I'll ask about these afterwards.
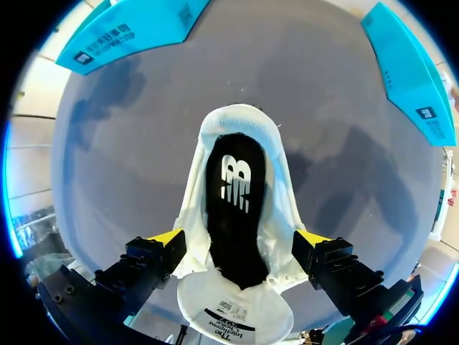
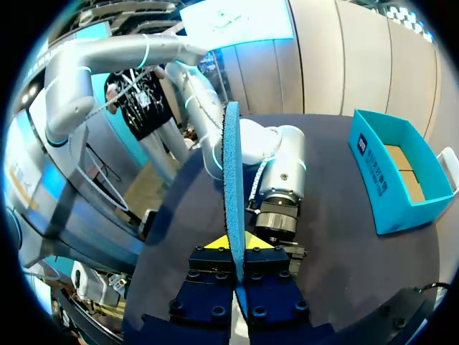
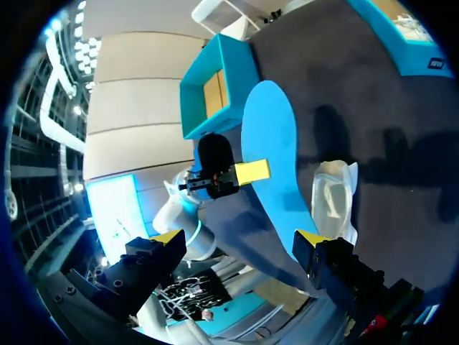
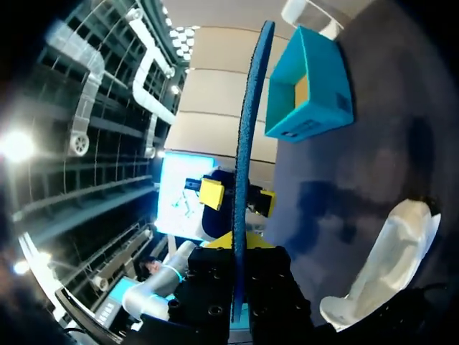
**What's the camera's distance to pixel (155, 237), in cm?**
547.4

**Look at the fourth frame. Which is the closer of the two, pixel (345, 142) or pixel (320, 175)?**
pixel (345, 142)

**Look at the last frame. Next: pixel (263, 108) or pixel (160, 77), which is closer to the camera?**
pixel (263, 108)

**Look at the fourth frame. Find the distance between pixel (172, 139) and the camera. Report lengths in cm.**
183.1

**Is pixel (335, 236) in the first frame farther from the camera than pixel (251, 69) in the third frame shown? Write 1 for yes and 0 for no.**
0

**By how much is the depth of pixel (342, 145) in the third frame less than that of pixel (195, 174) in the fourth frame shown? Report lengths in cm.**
146.6

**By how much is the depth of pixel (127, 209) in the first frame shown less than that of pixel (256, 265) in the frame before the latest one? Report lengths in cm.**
41.8

